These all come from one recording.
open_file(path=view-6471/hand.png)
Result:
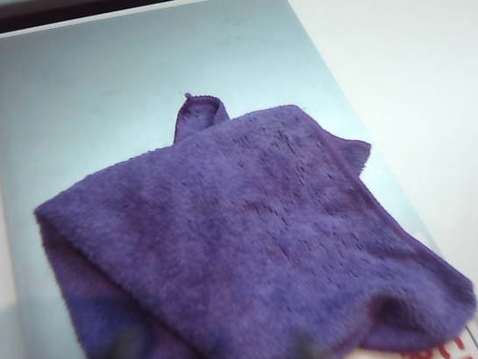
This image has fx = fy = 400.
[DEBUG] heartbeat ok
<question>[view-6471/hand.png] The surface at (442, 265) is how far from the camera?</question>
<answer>Around 218 mm.</answer>
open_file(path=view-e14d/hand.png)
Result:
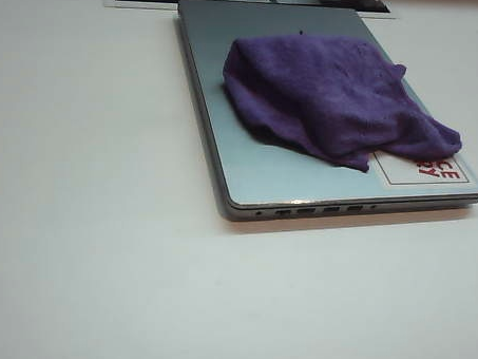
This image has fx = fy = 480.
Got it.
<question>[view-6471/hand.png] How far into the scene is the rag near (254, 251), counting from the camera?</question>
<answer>193 mm, roughly.</answer>
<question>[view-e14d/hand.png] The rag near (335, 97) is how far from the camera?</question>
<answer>417 mm from the camera.</answer>
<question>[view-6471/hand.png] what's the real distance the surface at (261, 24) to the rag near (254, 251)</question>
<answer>About 201 mm.</answer>
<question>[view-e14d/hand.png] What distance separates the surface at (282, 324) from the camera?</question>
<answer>318 mm, roughly.</answer>
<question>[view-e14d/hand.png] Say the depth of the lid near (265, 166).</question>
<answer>The lid near (265, 166) sits about 397 mm away.</answer>
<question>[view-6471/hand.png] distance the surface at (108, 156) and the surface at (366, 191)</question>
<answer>Around 159 mm, point to point.</answer>
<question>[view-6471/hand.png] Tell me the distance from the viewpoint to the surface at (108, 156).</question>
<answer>About 252 mm.</answer>
